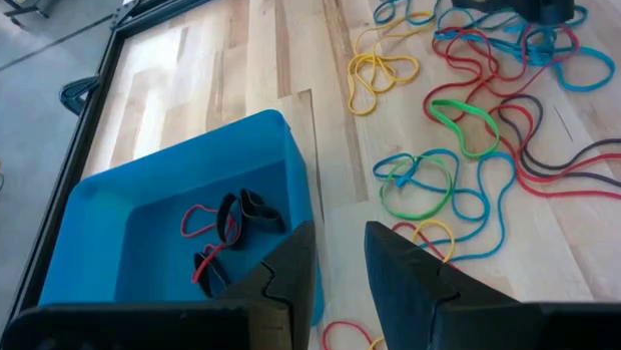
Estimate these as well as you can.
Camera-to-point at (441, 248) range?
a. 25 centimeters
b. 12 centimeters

a. 25 centimeters

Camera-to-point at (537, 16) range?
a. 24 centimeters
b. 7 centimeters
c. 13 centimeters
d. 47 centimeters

a. 24 centimeters

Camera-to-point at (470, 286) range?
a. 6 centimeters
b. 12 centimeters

a. 6 centimeters

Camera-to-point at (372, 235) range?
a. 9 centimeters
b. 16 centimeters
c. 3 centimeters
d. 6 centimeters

a. 9 centimeters

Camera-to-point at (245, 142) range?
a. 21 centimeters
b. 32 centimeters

b. 32 centimeters

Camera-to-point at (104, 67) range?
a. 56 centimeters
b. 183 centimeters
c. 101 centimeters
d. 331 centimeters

a. 56 centimeters

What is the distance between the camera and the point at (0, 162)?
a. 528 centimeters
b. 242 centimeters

b. 242 centimeters

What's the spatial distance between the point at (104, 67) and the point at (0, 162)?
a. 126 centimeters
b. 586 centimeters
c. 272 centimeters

c. 272 centimeters

